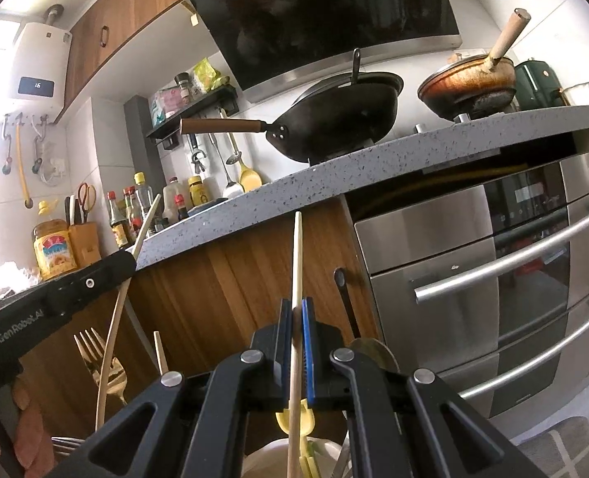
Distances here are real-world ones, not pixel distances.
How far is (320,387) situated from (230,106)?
3.302ft

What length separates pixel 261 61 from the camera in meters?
0.722

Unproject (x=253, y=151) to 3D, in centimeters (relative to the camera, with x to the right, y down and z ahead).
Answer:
(-15.2, -32.7, 90.6)

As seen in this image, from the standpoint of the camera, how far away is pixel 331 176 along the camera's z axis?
0.293m

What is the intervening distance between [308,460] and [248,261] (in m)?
0.288

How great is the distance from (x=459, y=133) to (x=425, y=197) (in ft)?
0.330

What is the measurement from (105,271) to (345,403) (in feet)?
0.445

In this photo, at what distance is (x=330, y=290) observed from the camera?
349mm

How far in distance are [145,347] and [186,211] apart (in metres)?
0.532

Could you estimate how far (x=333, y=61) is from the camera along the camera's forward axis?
729 millimetres

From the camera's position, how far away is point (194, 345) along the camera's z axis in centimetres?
42.6

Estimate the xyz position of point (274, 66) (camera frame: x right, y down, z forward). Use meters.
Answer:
(-0.070, -0.603, 0.740)

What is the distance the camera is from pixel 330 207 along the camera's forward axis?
0.329 meters

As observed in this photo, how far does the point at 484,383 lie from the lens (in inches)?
11.05

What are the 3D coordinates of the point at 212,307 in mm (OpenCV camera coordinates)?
(-137, 113, 398)

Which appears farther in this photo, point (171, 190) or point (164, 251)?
point (171, 190)

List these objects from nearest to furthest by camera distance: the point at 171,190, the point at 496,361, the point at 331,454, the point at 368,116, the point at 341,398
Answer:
the point at 341,398
the point at 331,454
the point at 496,361
the point at 368,116
the point at 171,190

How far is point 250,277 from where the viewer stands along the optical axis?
14.62 inches

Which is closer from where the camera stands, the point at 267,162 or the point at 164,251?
the point at 164,251

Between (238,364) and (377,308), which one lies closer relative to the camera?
(238,364)

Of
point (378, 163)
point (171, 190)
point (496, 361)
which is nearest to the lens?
point (378, 163)

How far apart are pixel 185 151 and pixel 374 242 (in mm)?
919

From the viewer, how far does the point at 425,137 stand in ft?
0.851
